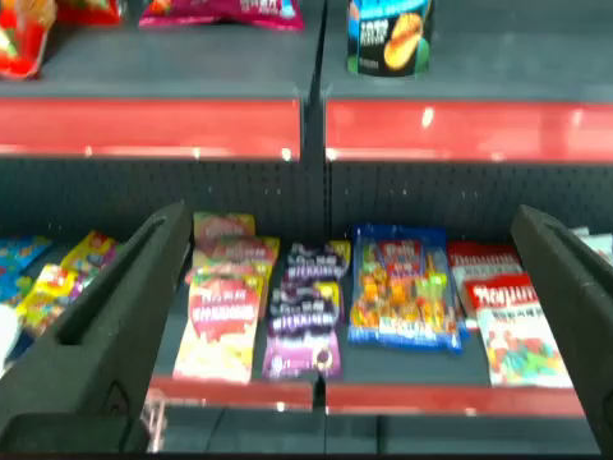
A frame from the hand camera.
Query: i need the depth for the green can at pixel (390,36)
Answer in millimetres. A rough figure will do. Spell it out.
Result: two hundred eighty-six millimetres
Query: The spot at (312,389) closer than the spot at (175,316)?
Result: yes
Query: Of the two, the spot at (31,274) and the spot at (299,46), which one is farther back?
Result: the spot at (31,274)
